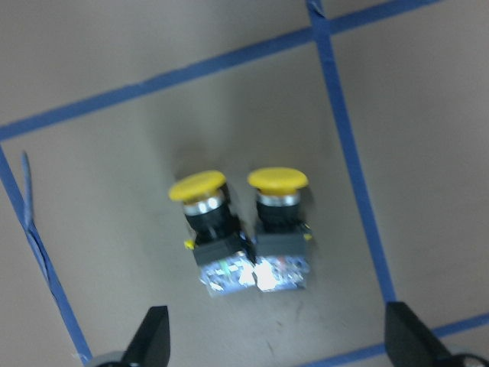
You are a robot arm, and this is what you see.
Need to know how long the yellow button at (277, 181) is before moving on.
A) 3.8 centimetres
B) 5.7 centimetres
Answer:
A
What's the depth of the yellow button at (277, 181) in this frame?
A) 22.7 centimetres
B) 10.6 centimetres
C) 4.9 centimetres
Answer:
A
